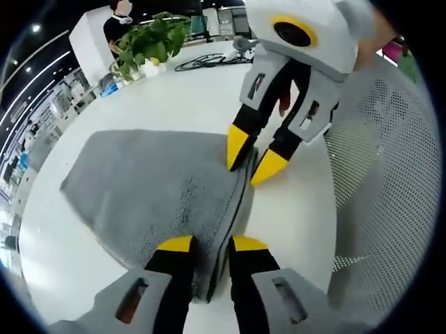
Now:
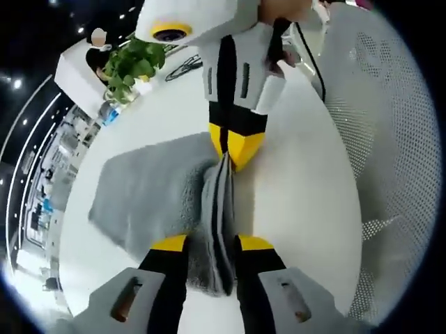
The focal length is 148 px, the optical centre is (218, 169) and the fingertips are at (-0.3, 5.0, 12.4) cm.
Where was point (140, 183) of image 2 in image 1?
[129, 165]
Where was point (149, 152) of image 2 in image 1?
[146, 136]
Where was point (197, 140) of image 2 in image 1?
[208, 139]
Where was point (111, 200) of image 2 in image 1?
[90, 174]
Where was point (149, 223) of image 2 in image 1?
[130, 210]
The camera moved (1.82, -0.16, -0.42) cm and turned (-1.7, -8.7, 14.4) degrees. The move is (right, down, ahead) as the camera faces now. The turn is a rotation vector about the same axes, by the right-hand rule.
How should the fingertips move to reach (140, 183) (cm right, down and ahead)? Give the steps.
In image 1: (129, 165)
Lens distortion: too large to triangulate
Depth ≈ 20.0 cm
Right of the camera ≈ -11.8 cm
Down from the camera ≈ 2.1 cm
From the fingertips = (right, down, depth) - fingertips = (-11.8, 2.1, 20.0) - (-0.3, 5.0, 12.4) = (-11.5, -2.9, 7.6) cm
Is that point where the fingertips would close? no
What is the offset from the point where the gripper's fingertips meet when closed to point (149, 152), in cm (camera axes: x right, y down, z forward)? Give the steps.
In image 1: (146, 136)
Lens distortion: too large to triangulate
Depth ≈ 23.0 cm
Right of the camera ≈ -11.7 cm
Down from the camera ≈ -2.9 cm
From the fingertips = (right, down, depth) - fingertips = (-11.7, -2.9, 23.0) - (-0.3, 5.0, 12.4) = (-11.4, -7.9, 10.6) cm
Is that point where the fingertips would close? no
